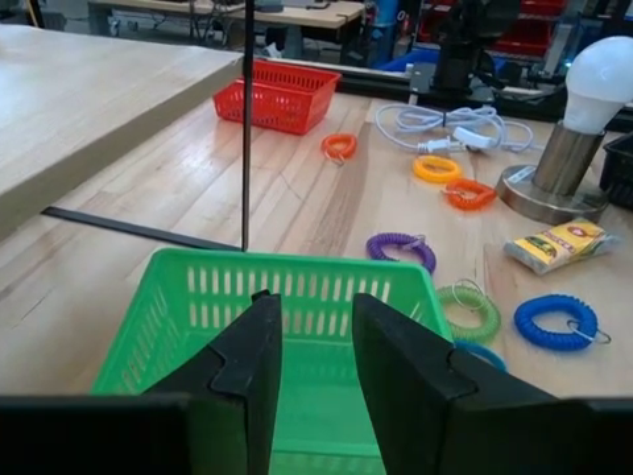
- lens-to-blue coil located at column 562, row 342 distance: 27 centimetres
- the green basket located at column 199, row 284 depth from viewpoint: 25 centimetres
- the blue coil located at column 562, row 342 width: 5 centimetres
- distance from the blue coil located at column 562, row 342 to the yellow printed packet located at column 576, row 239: 12 centimetres
